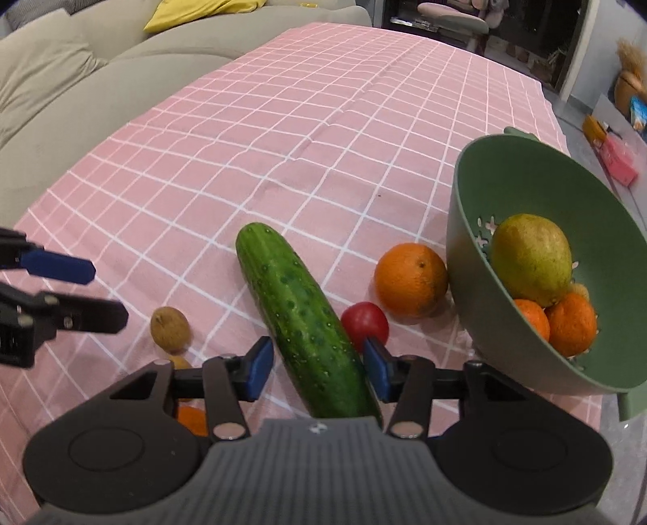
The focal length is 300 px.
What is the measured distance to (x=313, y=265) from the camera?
8.41 inches

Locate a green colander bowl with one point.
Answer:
(522, 174)

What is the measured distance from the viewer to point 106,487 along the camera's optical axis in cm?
3.3

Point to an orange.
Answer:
(411, 279)

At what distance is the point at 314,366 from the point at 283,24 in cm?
93.3

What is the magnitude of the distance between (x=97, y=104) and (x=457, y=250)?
65.0cm

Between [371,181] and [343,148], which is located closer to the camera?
[371,181]

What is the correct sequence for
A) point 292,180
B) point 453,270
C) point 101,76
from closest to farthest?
1. point 453,270
2. point 292,180
3. point 101,76

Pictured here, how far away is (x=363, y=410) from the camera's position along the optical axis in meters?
0.133

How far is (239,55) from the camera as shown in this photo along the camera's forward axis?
1.788ft

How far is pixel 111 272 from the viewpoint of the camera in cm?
20.9

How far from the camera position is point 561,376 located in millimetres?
102

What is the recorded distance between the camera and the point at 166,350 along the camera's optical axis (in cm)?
16.7

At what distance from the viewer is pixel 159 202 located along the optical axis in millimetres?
250

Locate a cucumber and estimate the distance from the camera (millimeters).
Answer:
(299, 319), 151 millimeters

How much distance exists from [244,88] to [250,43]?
351 millimetres

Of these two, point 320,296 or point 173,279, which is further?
point 173,279

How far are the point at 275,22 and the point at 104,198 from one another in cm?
77.9

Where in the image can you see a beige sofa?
(82,84)

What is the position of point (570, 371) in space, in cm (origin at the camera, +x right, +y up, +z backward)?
(11.0, -4.3, -9.3)

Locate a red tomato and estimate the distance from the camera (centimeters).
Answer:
(364, 323), 16.6 centimeters

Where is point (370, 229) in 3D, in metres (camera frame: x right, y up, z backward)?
(0.039, 0.033, -0.232)
